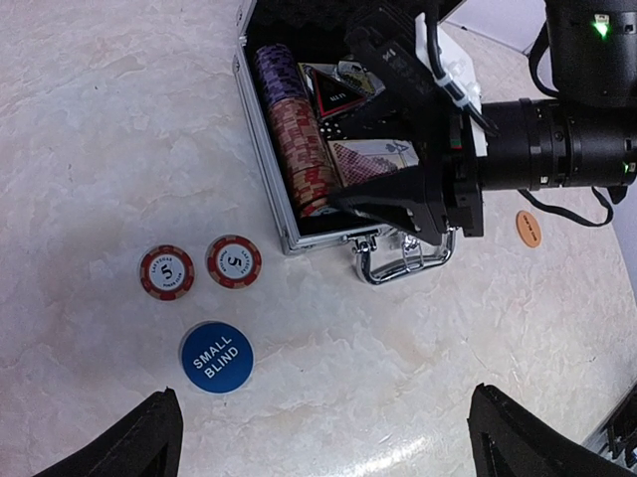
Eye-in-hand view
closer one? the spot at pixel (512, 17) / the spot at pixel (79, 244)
spot at pixel (79, 244)
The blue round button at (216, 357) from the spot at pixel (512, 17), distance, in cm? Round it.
80
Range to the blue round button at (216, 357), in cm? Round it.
22
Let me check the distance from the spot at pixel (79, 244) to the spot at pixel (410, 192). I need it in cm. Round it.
23
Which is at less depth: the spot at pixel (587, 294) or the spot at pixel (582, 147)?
spot at pixel (582, 147)
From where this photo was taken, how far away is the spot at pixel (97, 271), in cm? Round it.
21
